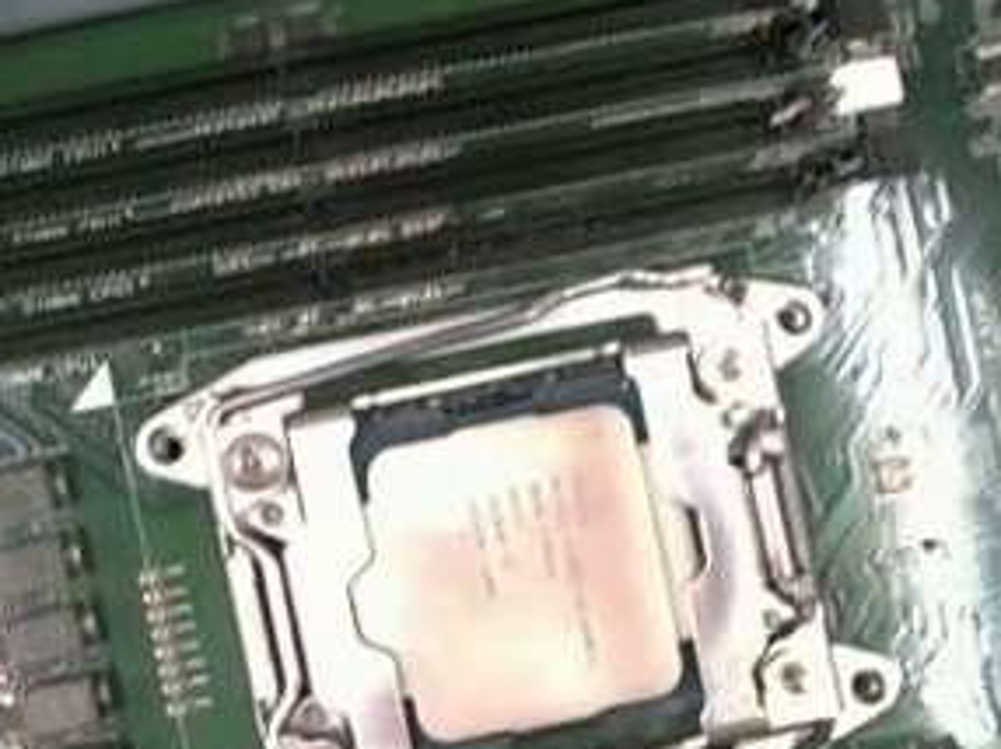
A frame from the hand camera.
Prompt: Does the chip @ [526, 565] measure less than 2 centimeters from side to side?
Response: no

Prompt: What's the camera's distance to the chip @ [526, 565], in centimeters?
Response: 19.7 centimeters

